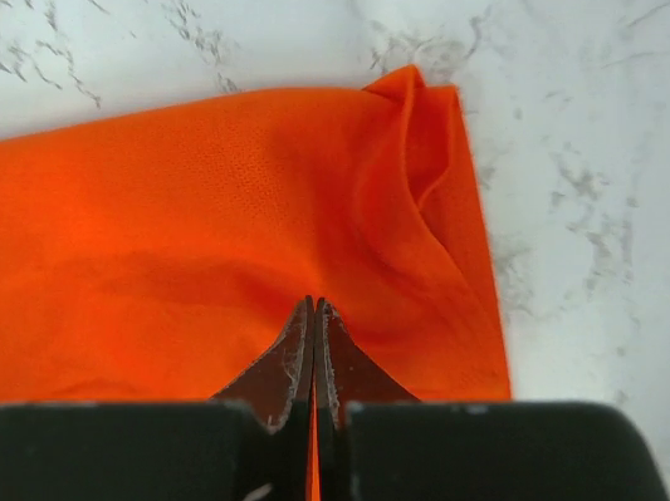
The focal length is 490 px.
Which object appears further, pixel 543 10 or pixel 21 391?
pixel 21 391

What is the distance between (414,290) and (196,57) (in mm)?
116

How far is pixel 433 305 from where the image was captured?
0.594ft

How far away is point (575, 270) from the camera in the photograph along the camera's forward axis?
18.5 centimetres

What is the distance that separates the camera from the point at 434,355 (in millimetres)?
182

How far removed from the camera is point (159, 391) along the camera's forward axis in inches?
7.71

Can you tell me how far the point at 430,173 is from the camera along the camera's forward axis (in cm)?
17.5

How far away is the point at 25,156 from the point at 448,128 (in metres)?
0.15

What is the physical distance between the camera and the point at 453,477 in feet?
0.10

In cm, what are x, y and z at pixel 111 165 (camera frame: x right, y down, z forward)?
(-8.3, -3.2, 17.8)

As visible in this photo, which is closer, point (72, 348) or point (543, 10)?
point (543, 10)

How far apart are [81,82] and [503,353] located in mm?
186

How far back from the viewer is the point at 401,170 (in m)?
0.17

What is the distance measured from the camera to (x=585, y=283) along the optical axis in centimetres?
18.6

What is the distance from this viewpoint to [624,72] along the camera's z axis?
0.569 ft

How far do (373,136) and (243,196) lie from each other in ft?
0.17

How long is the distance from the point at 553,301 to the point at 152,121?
6.44 inches

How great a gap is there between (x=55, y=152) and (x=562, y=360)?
0.21 m

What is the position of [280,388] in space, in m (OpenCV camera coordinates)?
(-0.009, 0.024, 0.084)

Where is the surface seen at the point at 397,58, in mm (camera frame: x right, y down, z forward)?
(22, -68, 174)
